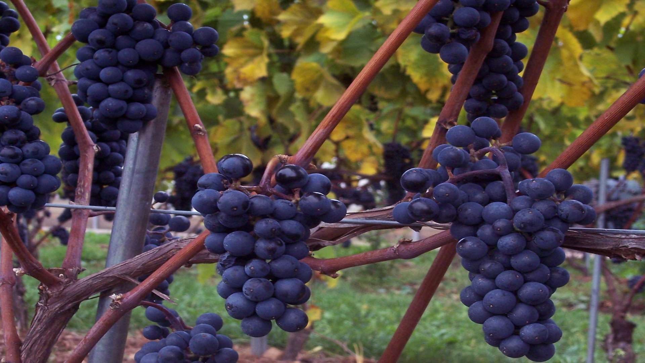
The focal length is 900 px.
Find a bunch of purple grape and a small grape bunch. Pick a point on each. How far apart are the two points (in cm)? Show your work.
Bunch of purple grape: pixel (501, 231), depth: about 54.0 cm
Small grape bunch: pixel (263, 240), depth: about 53.9 cm
Difference in the image plane: about 14.3 cm
Depth difference = 54.0 - 53.9 = 0.1 cm
Total distance = sqrt(difference in the image plane^2 + depth difference^2) = sqrt(14.3^2 + 0.1^2) = 14.3 cm
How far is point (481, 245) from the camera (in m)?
0.546
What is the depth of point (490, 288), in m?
0.549
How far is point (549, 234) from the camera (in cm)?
53.8
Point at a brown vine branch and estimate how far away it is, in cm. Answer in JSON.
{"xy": [461, 90], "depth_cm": 61.5}
